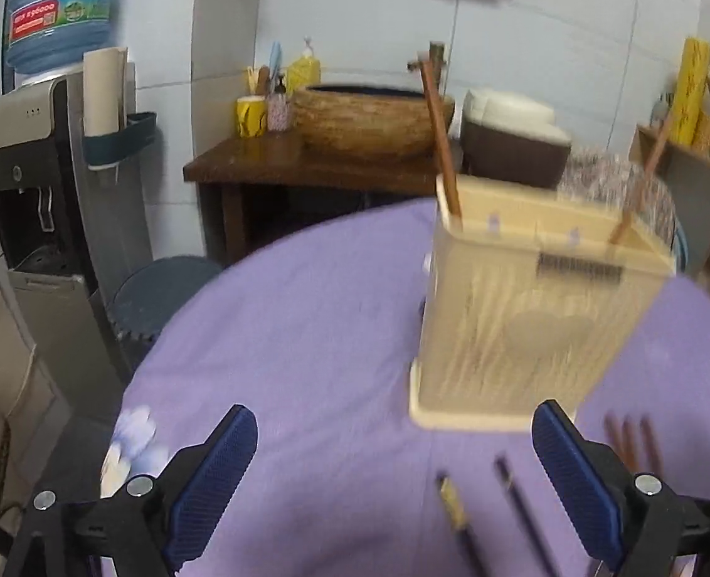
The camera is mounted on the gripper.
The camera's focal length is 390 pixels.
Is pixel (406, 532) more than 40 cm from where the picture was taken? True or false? false
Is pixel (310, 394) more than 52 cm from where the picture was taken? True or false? false
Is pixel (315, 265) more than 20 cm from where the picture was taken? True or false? true
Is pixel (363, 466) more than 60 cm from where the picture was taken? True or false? false
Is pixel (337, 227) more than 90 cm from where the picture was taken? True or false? false
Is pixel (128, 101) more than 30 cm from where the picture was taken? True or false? true
